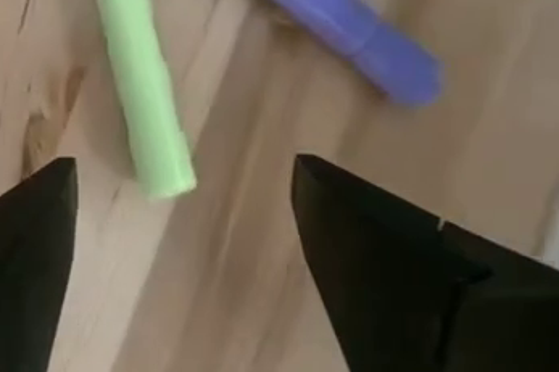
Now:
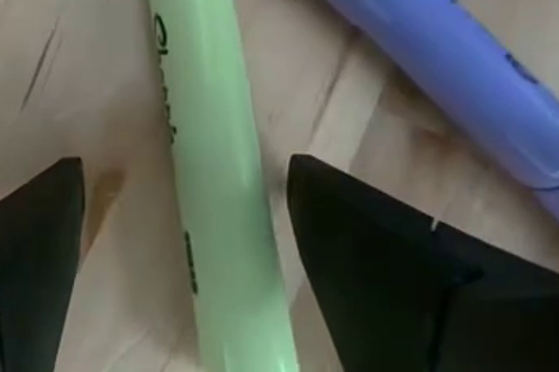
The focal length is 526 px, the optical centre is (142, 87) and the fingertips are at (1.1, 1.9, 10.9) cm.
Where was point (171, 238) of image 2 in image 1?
[115, 108]
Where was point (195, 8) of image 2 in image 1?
out of view
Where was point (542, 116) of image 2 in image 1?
[341, 7]
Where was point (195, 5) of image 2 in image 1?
out of view
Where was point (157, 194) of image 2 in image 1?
[105, 80]
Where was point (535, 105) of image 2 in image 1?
[337, 0]
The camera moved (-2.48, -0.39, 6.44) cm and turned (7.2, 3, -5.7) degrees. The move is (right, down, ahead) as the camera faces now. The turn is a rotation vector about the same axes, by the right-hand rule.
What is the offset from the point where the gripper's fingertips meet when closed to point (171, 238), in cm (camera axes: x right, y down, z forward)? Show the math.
In image 1: (115, 108)
Lens distortion: small
With the camera's turn undone = (115, 108) rotated by (-7.2, -3, 5.7) degrees = (81, 171)
Disparity in x = 81 - 171 = -90 px
Pixels from centre = 81 - 142 = -61 px
Depth = (focal length * move right - pixels from centre * move ahead) / disparity = (526 * (-2.48) - (-61) * 6.44) / (-90) = (-1304.48 - (-392.84)) / (-90) = -911.64 / (-90) = 10.1 cm
Right of the camera = (x - centre x) * depth / focal length = (171 - 142) * 10.1 / 526 = 0.6 cm
Down from the camera = (y - centre y) * depth / focal length = (238 - 87) * 10.1 / 526 = 2.9 cm
Offset = (right, down, depth) - fingertips = (0.6, 2.9, 10.1) - (1.1, 1.9, 10.9) = (-0.5, 1.0, -0.8) cm
Is that point where the fingertips would close? yes
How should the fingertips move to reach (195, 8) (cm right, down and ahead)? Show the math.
In image 1: out of view, so can't triangulate
Depth by eye ~ 9.9 cm
Right of the camera = (x - centre x) * depth / focal length = (195 - 142) * 9.9 / 526 = 1.0 cm
Down from the camera = (y - centre y) * depth / focal length = (8 - 87) * 9.9 / 526 = -1.5 cm
Offset = (right, down, depth) - fingertips = (1.0, -1.5, 9.9) - (1.1, 1.9, 10.9) = (-0.1, -3.4, -1.0) cm
Is that point where the fingertips would close? no
